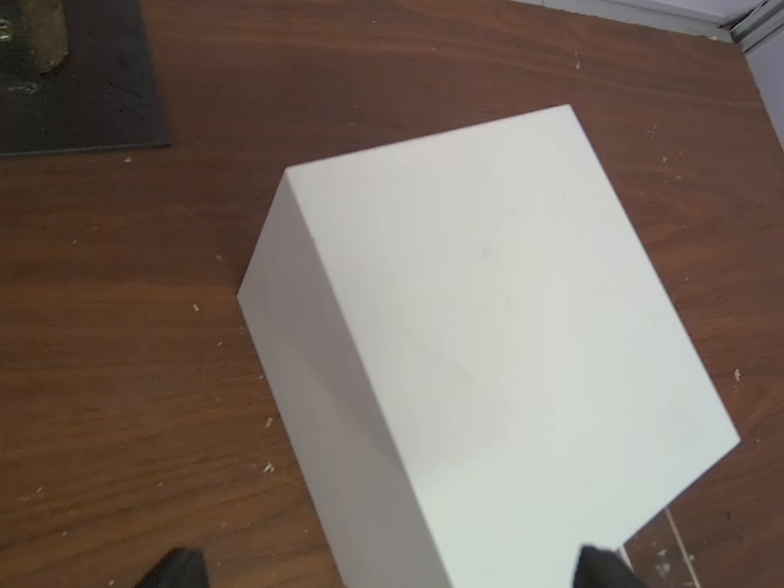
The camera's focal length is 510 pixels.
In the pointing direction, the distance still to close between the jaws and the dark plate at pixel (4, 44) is 9 in.
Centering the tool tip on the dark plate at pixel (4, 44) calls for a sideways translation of 8 in to the left.
